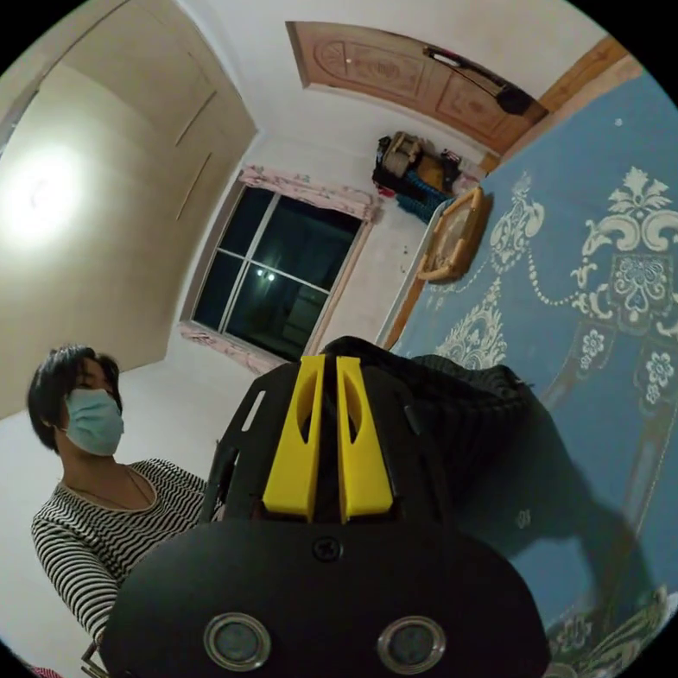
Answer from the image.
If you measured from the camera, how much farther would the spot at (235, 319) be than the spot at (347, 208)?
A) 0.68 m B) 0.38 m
A) 0.68 m

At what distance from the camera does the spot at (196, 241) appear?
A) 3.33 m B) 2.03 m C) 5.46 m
A) 3.33 m

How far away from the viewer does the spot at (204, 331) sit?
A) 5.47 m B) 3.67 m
B) 3.67 m

